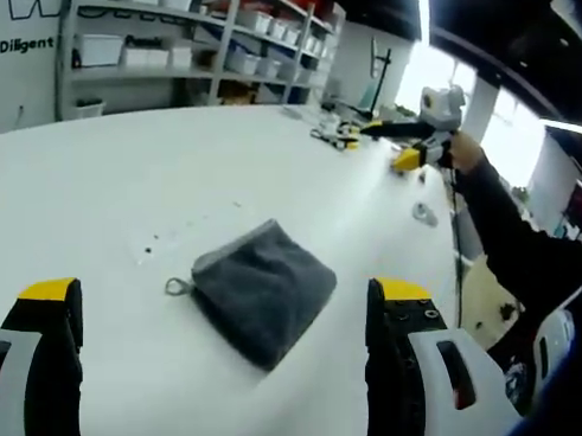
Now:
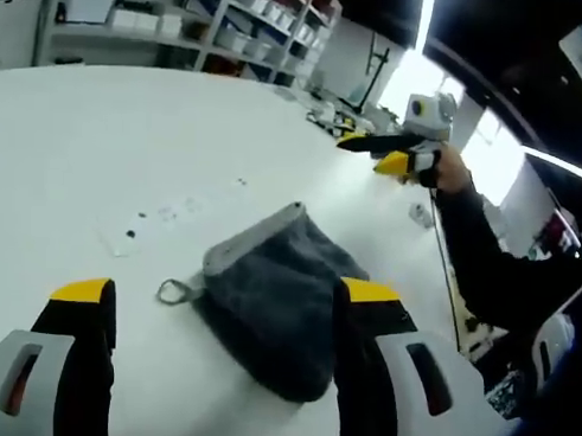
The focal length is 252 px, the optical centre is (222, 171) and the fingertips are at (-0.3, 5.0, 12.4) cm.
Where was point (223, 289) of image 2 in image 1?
[204, 281]
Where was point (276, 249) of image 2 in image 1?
[245, 255]
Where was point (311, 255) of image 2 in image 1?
[274, 258]
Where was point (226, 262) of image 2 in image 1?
[208, 264]
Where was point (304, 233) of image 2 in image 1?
[273, 242]
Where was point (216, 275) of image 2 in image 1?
[198, 275]
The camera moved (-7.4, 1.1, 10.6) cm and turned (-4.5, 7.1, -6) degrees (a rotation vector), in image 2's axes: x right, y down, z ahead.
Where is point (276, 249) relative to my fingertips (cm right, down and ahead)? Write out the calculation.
Match in image 1: (245, 255)
Lens distortion: small
Without the rotation = (245, 255) rotated by (4.5, -7.1, 6) degrees = (206, 234)
Parallax in x = 206 - 276 = -70 px
Pixels from centre = 206 - 222 = -16 px
Depth = (focal length * move right - pixels from centre * move ahead) / parallax = (252 * (-7.4) - (-16) * 10.6) / (-70) = (-1864.8 - (-169.6)) / (-70) = -1695.2 / (-70) = 24.2 cm
Right of the camera ≈ 5.4 cm
Down from the camera ≈ 7.8 cm
From the fingertips = (right, down, depth) - fingertips = (5.4, 7.8, 24.2) - (-0.3, 5.0, 12.4) = (5.7, 2.8, 11.8) cm
Between the fingers? no
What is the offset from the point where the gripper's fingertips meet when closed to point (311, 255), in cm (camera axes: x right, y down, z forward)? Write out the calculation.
Match in image 1: (274, 258)
Lens distortion: small
Without the rotation = (274, 258) rotated by (4.5, -7.1, 6) degrees = (233, 238)
Parallax in x = 233 - 311 = -78 px
Pixels from centre = 233 - 222 = 11 px
Depth = (focal length * move right - pixels from centre * move ahead) / parallax = (252 * (-7.4) - 11 * 10.6) / (-78) = (-1864.8 - 116.6) / (-78) = -1981.4 / (-78) = 25.4 cm
Right of the camera ≈ 9.7 cm
Down from the camera ≈ 9.2 cm
From the fingertips = (right, down, depth) - fingertips = (9.7, 9.2, 25.4) - (-0.3, 5.0, 12.4) = (10.0, 4.2, 13.0) cm
Between the fingers? no
